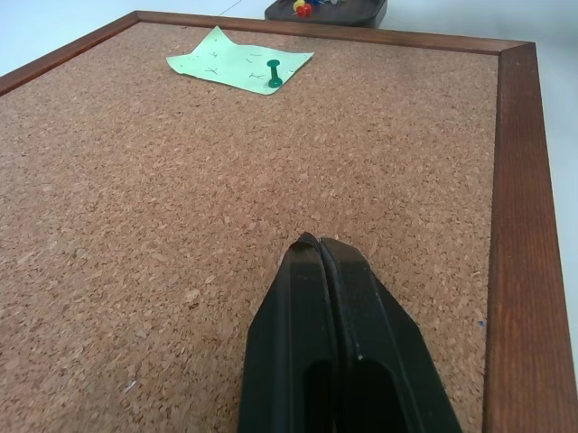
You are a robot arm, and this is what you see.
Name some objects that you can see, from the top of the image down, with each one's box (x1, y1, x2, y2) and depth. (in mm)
1. cork board: [0, 23, 498, 432]; 127 mm
2. green paper note: [167, 27, 313, 95]; 217 mm
3. green push pin: [266, 60, 283, 88]; 187 mm

